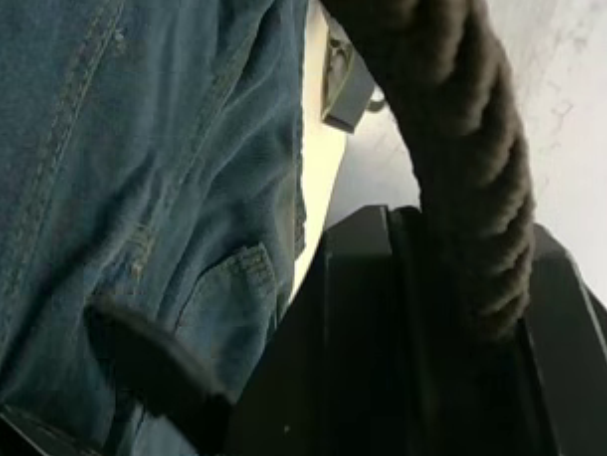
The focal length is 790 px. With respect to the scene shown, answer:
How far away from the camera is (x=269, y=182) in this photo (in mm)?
356

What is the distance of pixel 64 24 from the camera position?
0.623 ft

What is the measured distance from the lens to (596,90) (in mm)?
807

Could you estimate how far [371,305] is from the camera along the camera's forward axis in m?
0.070

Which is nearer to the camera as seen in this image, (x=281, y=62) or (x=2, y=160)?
(x=2, y=160)

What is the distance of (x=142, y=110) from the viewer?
0.233m

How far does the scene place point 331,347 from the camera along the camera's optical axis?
0.066m

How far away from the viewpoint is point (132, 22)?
221 millimetres

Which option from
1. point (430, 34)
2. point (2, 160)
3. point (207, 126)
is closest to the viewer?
point (430, 34)

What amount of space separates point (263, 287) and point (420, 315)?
306 mm

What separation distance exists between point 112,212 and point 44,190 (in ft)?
0.118

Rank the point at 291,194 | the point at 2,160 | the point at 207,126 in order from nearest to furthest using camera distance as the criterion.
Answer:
the point at 2,160, the point at 207,126, the point at 291,194

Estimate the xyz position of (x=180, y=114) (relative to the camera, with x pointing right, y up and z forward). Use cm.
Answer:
(-4.0, 3.7, 26.1)

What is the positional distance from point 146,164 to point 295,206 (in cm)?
16.5

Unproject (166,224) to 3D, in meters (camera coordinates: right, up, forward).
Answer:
(-0.045, 0.001, 0.267)

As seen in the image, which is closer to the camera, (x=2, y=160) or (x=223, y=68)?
(x=2, y=160)

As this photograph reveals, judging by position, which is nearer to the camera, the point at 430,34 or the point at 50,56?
the point at 430,34

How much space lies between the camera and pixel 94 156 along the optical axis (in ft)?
0.699

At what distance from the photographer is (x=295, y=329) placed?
0.069 m

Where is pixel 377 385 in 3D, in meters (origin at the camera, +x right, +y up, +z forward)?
(0.006, -0.013, 0.063)

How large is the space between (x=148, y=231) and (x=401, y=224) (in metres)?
0.182

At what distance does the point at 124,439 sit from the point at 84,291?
0.205 feet

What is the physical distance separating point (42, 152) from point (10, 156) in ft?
0.039
